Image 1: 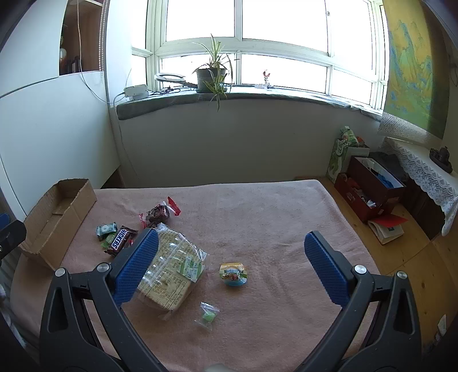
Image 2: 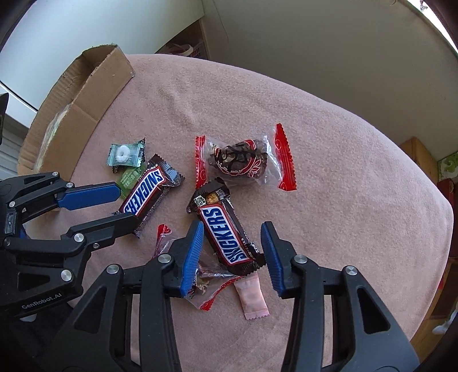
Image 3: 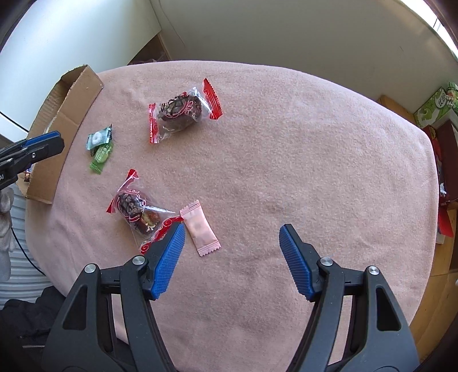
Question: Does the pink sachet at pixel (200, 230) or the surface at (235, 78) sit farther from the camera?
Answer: The surface at (235, 78).

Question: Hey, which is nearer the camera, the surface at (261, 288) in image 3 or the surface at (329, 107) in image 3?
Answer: The surface at (261, 288) in image 3.

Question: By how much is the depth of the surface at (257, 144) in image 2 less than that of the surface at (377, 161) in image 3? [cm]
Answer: 2.0 cm.

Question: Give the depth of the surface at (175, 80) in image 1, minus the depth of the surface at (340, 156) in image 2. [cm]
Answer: 87.0 cm.

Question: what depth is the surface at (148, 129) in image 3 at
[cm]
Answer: 19.1 cm.

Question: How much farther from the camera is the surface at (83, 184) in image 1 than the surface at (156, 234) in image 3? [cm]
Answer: 20.7 cm.

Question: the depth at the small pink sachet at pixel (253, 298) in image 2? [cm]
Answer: 12.7 cm.

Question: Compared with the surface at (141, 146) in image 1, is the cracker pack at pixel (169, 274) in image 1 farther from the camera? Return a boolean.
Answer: False

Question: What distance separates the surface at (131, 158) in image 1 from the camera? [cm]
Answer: 78.4 cm.

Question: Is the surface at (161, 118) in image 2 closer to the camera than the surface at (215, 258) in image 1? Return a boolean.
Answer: True

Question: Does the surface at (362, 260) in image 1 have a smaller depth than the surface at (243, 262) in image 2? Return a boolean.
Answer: False

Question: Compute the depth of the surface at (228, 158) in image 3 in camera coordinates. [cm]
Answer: 17.0 cm.

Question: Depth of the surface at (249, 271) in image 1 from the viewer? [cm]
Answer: 23.9 cm.

